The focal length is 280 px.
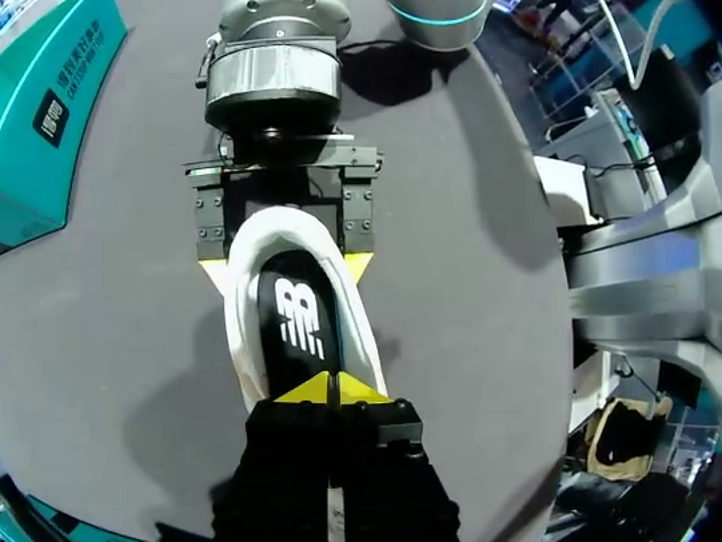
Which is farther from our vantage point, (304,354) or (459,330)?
(459,330)

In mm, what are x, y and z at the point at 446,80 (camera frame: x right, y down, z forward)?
(124, -267, 319)

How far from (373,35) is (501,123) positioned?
8.87 inches

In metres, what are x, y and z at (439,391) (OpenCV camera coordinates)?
(0.078, 0.118, 0.253)

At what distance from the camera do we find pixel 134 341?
0.190 metres

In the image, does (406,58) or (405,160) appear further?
(406,58)

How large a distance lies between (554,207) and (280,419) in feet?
2.690

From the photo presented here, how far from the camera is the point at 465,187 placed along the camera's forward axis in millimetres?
294

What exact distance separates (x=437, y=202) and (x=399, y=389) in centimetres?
18.9

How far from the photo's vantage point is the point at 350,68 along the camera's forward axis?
0.931 ft

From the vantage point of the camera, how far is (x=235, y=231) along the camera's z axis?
228 mm

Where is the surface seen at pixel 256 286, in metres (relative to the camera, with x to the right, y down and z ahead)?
(-0.072, 0.011, 0.188)

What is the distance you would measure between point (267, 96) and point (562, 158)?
120.4 centimetres

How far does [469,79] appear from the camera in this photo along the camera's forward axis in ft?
1.094

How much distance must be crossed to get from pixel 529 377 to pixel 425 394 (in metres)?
0.148

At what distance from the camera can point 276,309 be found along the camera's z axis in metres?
0.192

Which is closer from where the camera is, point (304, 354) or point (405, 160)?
point (304, 354)

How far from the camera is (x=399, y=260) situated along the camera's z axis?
0.261 metres

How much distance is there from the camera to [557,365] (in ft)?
0.978

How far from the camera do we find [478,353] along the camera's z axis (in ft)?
0.883

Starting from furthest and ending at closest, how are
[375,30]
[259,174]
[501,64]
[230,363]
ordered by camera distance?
[501,64] > [375,30] > [259,174] > [230,363]

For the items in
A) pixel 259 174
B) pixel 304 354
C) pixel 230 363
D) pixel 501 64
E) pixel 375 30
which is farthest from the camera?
pixel 501 64

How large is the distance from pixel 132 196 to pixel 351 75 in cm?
28.1
